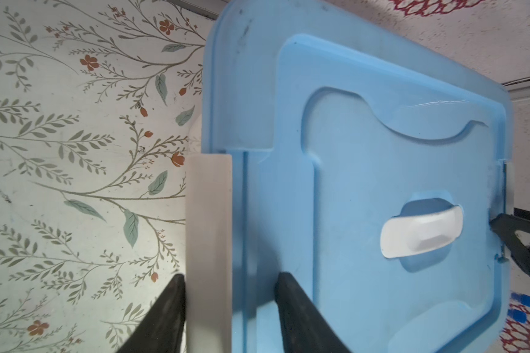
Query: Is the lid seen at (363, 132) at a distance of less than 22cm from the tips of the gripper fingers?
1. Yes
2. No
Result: 1.
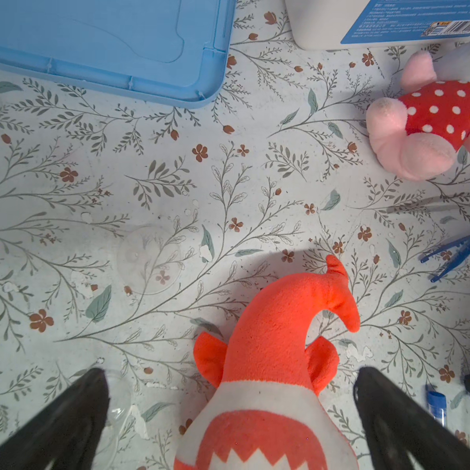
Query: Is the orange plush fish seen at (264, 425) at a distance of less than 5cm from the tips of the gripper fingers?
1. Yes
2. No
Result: 2.
